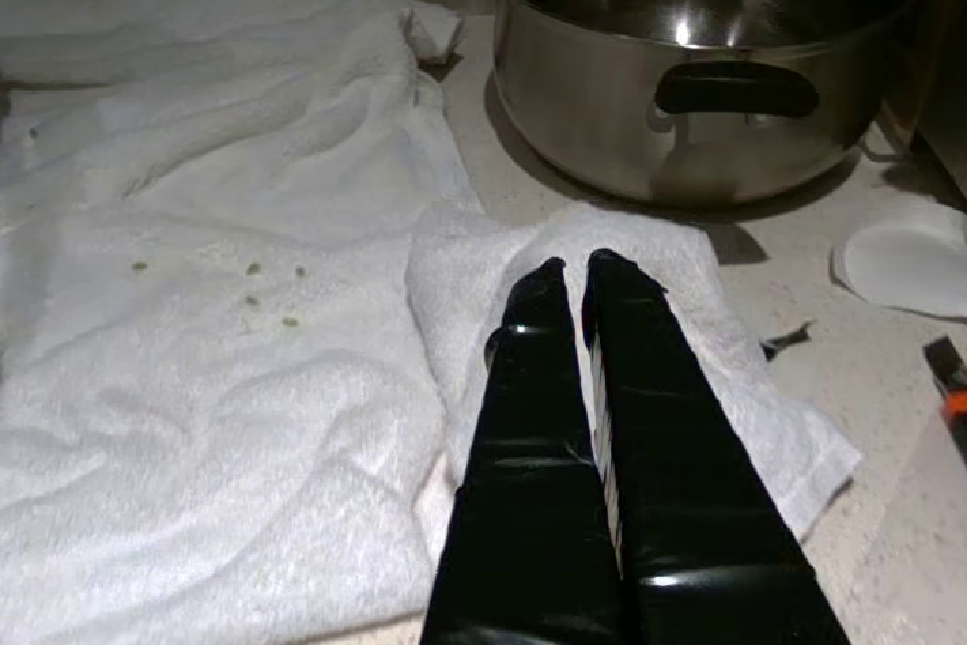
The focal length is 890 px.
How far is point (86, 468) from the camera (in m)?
0.377
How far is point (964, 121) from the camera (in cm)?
49.3
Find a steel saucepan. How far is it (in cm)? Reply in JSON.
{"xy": [707, 3], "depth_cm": 61.6}
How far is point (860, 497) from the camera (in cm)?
38.0
